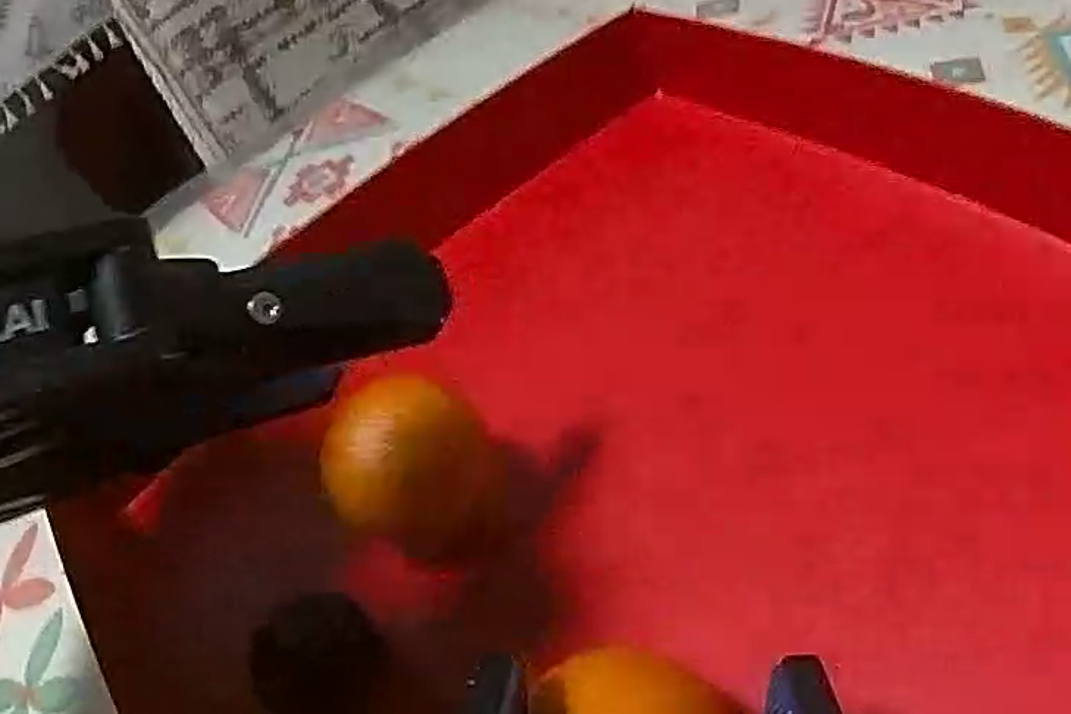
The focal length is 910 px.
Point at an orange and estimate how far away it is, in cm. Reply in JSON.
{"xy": [409, 459], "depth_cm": 17.8}
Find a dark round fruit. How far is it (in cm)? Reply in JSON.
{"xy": [313, 657], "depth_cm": 16.1}
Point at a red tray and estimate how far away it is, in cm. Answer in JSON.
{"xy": [874, 310], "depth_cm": 20.6}
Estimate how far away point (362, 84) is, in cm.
37.9
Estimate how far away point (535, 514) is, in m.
0.194
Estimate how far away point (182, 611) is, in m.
0.203
